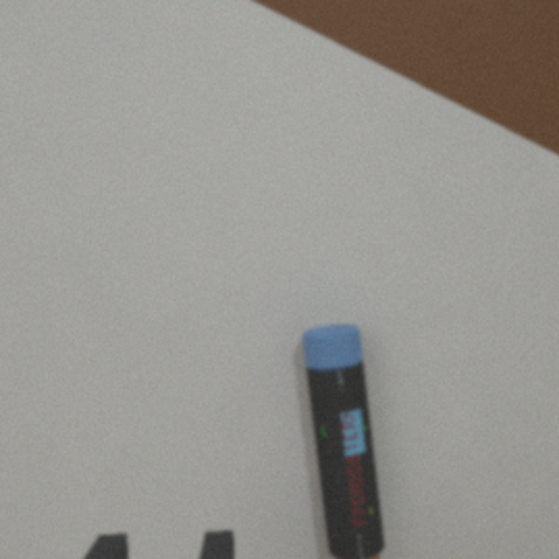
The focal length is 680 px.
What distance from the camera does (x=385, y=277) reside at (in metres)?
0.213

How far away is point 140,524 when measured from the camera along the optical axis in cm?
22.0

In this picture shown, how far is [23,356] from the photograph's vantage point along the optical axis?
0.706ft

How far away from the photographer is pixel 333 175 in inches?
8.27

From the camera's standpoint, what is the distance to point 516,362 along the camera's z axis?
0.706 ft

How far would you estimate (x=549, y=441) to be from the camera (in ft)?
0.714

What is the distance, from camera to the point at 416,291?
0.700 ft

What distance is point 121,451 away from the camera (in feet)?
0.714
